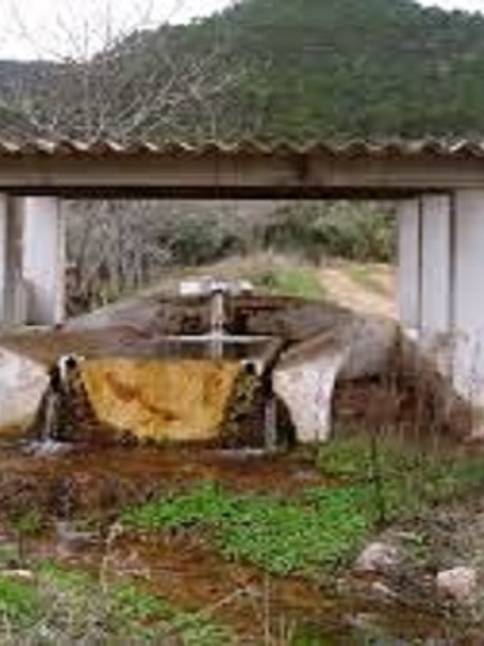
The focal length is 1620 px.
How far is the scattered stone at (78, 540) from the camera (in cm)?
1209.8
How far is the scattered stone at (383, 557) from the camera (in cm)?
1134.4
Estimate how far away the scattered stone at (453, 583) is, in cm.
1064.8
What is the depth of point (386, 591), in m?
10.820
